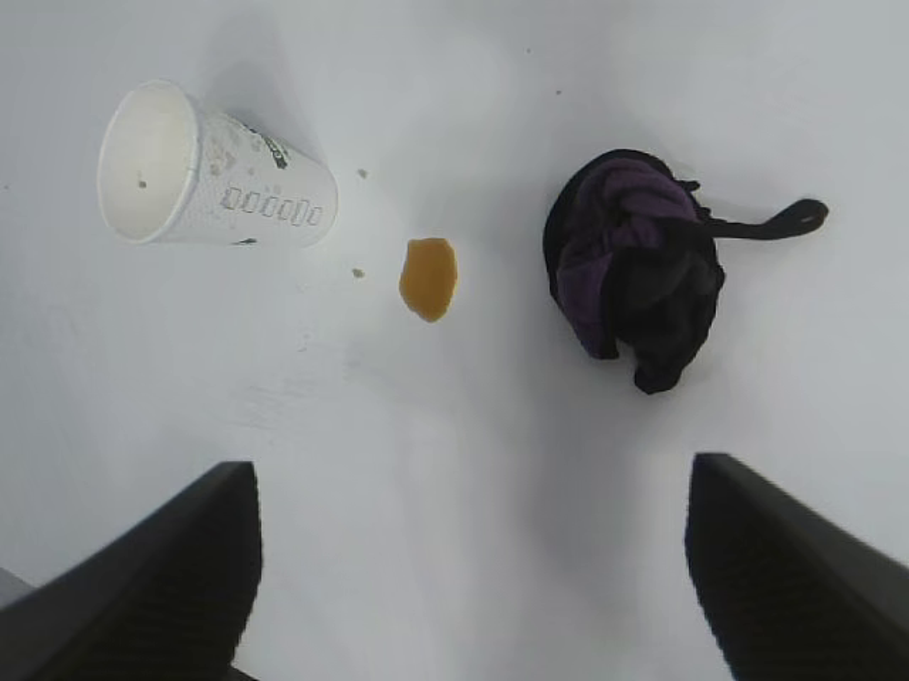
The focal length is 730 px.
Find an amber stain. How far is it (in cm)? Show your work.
Position in the image: (431, 266)
Endpoints: (428, 239), (428, 321)
Apparent size = 321 − 239 = 82 px
Physical size ≈ 4.8 cm
Depth = focal length × physical size / apparent size = 730 × 4.8 / 82 = 42.7 cm
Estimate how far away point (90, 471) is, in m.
0.562
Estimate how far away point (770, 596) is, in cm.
9.4
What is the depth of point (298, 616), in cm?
43.9
